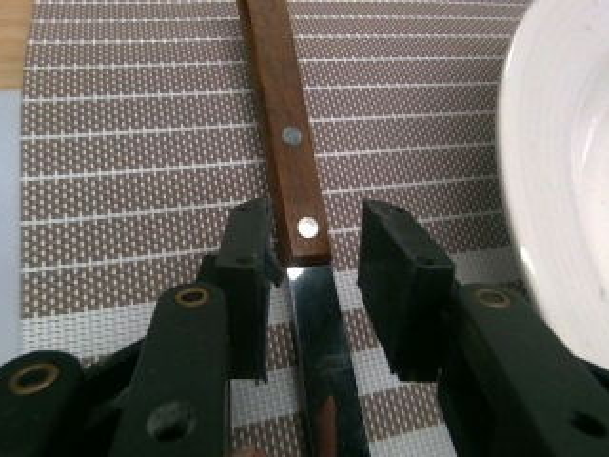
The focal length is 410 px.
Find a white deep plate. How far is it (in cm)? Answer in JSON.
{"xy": [589, 80], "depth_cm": 12.8}
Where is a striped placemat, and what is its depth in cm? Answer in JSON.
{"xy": [143, 157], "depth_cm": 12.2}
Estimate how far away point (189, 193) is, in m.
0.120
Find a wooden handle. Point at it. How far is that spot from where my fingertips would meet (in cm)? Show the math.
Where the fingertips would meet: at (311, 236), depth ≈ 11.2 cm
Wooden handle: at (275, 48), depth ≈ 13.1 cm
Forward = object depth - fingertip depth = 13.1 - 11.2 = 1.9 cm
Right of the fingertips ≈ -1.0 cm
Down from the fingertips ≈ -5.9 cm
Straight-line distance = √(forward² + right² + down²) = √(1.9² + (-1.0)² + (-5.9)²) = 6.3 cm
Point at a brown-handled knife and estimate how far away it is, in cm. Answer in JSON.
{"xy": [337, 435], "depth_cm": 10.1}
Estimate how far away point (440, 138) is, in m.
0.143
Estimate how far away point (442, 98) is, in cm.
15.0
